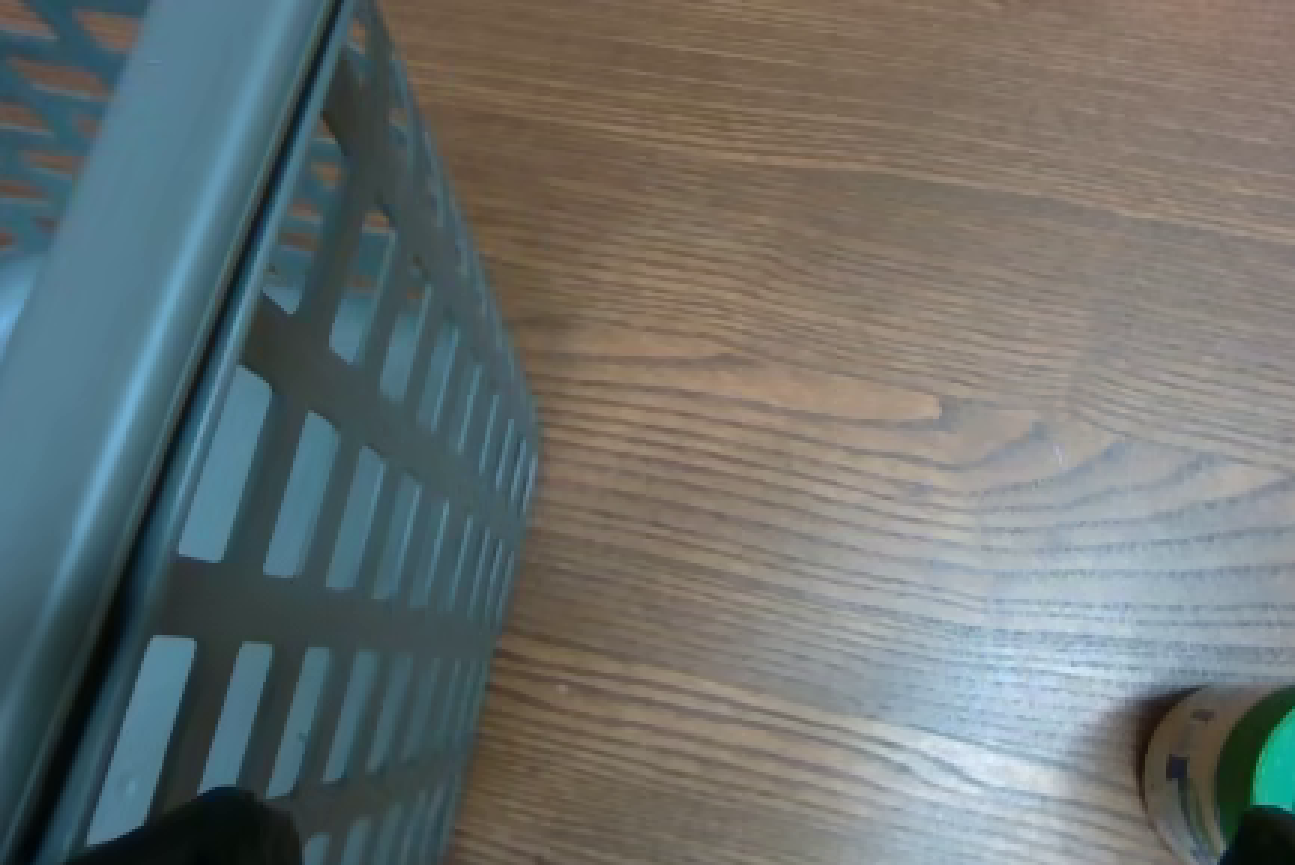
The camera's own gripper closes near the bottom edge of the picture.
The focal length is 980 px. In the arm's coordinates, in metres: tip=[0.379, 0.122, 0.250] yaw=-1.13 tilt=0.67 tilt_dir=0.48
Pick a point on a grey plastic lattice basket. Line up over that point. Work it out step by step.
Grey plastic lattice basket: pixel (160, 444)
Where the gripper would land: (764, 754)
Gap right in the image: about -0.050 m
Gap up in the image: about 0.036 m
Image right, in the arm's axes = (cos(yaw), sin(yaw)) = (cos(-1.13), sin(-1.13)) = (0.427, -0.904)
Image up, in the arm's axes = (-sin(yaw), cos(yaw)) = (0.904, 0.427)
Move = gap right * image right + gap up * image up = -0.050 * (0.427, -0.904) + 0.036 * (0.904, 0.427) = (0.011, 0.061) m
New position = tip + move = (0.379, 0.122) + (0.011, 0.061) = (0.390, 0.183) m
Distance to move = sqrt(0.011^2 + 0.061^2) = 0.062 m
Lined up before the move (within 0.02 m)? 0.062 >= 0.02, so no
